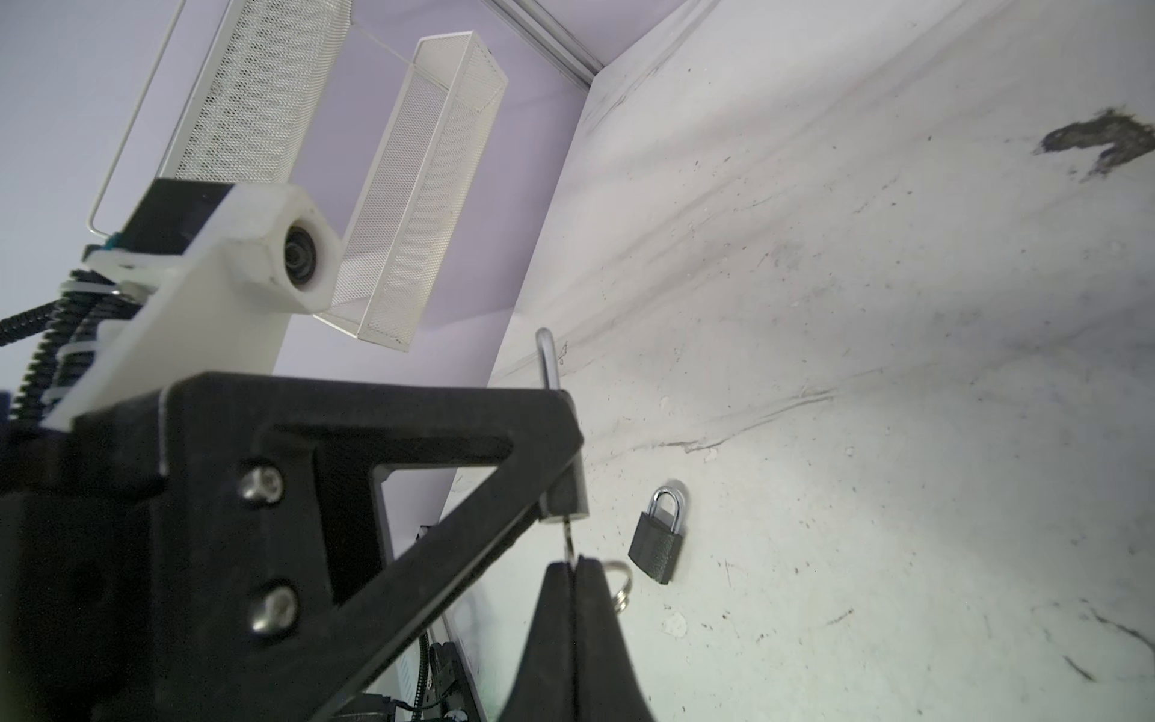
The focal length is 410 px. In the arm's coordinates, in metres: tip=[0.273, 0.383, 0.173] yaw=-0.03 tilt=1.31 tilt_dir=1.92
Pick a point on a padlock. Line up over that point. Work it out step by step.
Padlock: at (656, 545)
Going straight down, the gripper lands at: (566, 581)
Offset right in the image ≈ -0.099 m, after correcting for the viewing angle (in raw pixels, the point is right of the landing spot)
Offset up in the image ≈ 0.043 m
Image right, in the arm's axes = (cos(yaw), sin(yaw)) = (cos(-0.03), sin(-0.03)) = (1.000, -0.030)
Image up, in the arm's axes = (-sin(yaw), cos(yaw)) = (0.030, 1.000)
Move = offset right × image right + offset up × image up = -0.099 × (1.000, -0.030) + 0.043 × (0.030, 1.000) = (-0.098, 0.046) m
Target = tip + move = (0.273, 0.383) + (-0.098, 0.046) = (0.175, 0.429) m
Length of the move = √((-0.098)² + 0.046²) = 0.108 m
Lined up before the move (within 0.02 m)? 0.108 ≥ 0.02, so no
